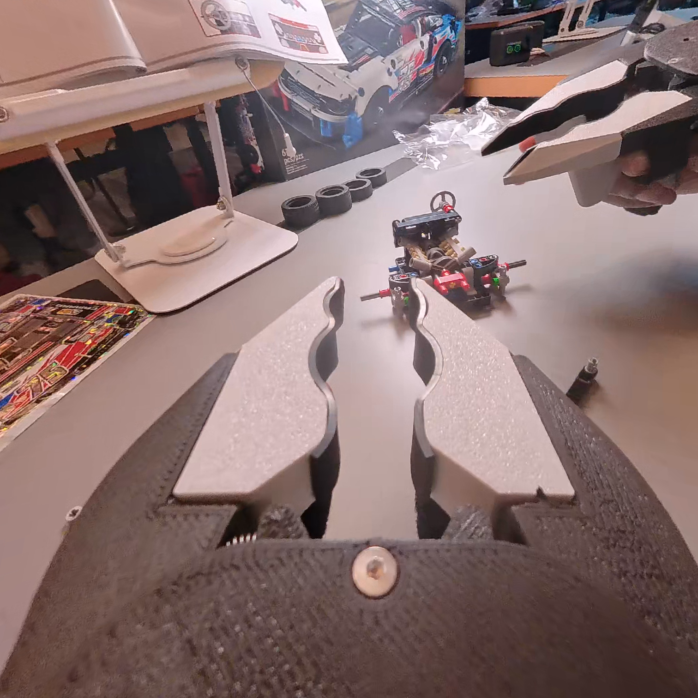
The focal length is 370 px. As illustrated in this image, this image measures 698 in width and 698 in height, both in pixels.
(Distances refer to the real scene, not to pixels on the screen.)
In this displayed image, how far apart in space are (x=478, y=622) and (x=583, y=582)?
0.016m

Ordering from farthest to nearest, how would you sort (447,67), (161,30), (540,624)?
(447,67) > (161,30) > (540,624)

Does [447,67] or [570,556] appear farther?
[447,67]

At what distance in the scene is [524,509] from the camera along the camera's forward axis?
0.204 ft

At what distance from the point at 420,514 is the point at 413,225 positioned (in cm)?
21.0

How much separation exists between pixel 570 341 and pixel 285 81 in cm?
50.6

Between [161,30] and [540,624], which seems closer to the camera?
[540,624]

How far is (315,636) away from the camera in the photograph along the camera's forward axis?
4.8 centimetres

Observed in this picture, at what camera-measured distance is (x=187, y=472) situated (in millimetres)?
72

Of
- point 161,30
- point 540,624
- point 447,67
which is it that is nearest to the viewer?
point 540,624

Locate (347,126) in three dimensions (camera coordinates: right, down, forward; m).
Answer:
(0.000, -0.358, 0.568)

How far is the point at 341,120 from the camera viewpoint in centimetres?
55.9

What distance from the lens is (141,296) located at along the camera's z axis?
373 mm

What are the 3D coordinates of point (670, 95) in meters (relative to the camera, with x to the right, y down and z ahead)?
(0.185, -0.146, 0.186)

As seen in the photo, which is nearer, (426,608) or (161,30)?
(426,608)

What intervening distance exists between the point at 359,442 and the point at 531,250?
238 millimetres

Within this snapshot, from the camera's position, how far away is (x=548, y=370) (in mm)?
223

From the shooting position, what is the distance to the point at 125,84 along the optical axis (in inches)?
11.24

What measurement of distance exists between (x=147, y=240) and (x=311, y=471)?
488 millimetres

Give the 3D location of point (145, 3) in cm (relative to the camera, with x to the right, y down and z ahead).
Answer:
(-16.2, -28.0, 29.0)

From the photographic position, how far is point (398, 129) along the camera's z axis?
614 millimetres

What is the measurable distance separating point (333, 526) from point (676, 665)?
0.156 m

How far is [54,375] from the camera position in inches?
12.28
